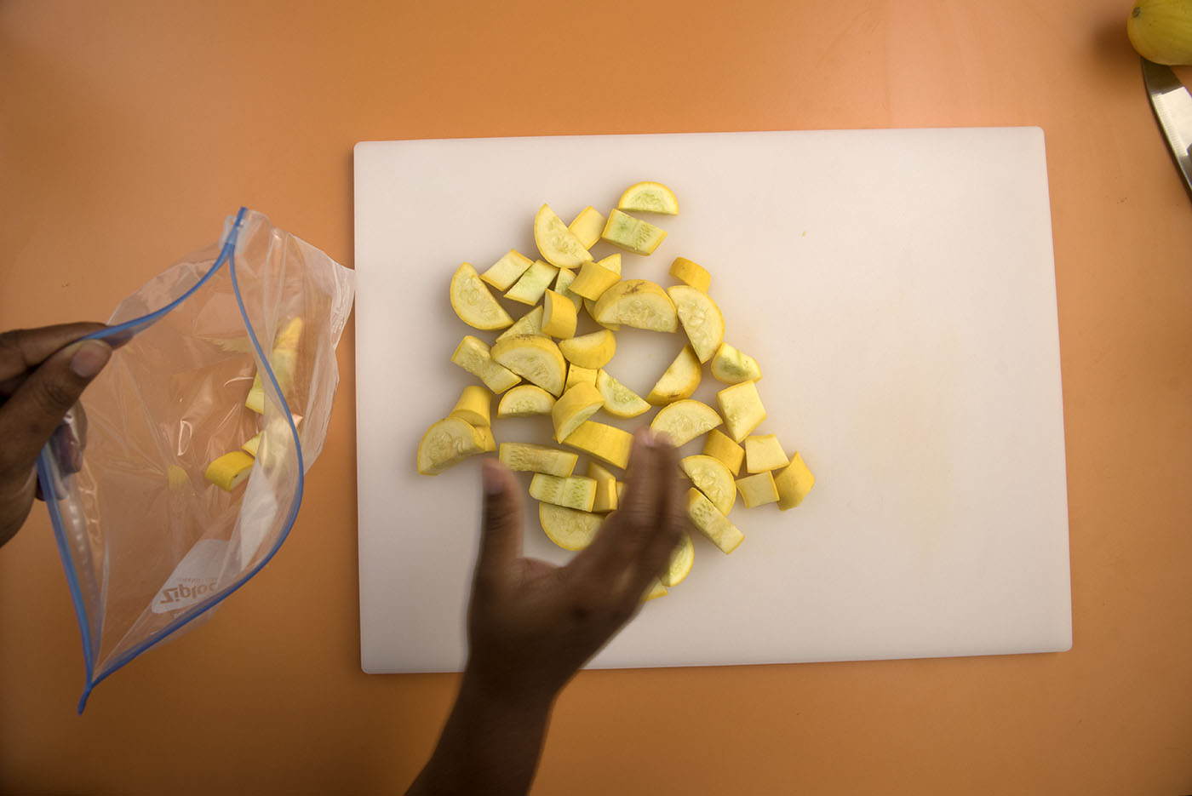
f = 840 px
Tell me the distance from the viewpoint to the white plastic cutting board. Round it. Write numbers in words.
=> forty-nine centimetres
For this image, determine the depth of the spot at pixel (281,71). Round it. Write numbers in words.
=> fifty centimetres
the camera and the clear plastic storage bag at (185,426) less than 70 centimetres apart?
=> yes
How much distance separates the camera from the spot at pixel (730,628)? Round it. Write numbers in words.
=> forty-nine centimetres
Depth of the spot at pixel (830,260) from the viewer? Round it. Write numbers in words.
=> forty-nine centimetres
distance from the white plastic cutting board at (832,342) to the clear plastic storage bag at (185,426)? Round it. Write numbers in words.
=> thirty-six centimetres
